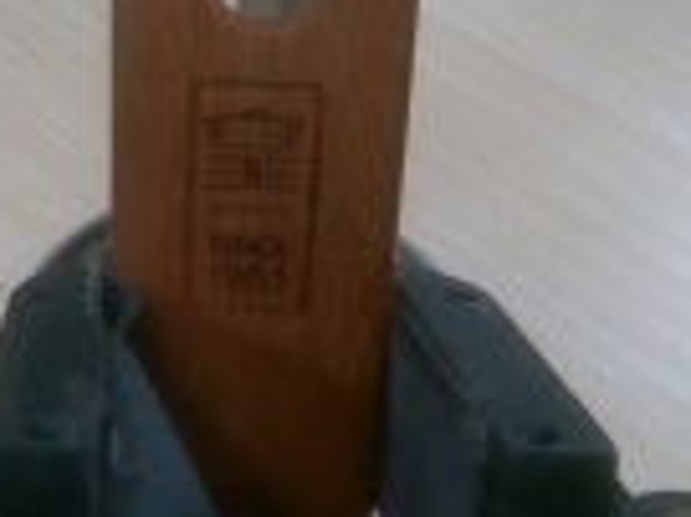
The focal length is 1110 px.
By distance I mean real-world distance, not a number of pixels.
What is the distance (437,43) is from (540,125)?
0.06m

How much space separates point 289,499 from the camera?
0.10 metres

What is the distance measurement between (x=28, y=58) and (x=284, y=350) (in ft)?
1.20

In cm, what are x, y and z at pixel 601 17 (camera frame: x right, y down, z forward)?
(10.6, -10.3, 50.7)

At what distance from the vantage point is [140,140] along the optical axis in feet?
0.30

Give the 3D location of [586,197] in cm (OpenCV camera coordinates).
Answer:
(8.3, -2.2, 42.1)

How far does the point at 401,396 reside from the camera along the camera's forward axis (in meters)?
0.10

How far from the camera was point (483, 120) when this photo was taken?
44.3cm

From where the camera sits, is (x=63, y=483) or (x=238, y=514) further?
(x=238, y=514)

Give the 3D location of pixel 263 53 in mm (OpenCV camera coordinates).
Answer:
(-7, -16, 90)

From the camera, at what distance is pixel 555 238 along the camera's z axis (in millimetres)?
403

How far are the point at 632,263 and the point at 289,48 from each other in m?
0.33

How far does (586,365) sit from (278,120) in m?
0.29

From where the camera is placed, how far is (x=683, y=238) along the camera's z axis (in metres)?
0.41

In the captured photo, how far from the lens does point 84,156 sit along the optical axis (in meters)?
0.40

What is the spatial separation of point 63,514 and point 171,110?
0.03 meters

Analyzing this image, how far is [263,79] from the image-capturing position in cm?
9.0

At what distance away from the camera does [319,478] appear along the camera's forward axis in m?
0.10
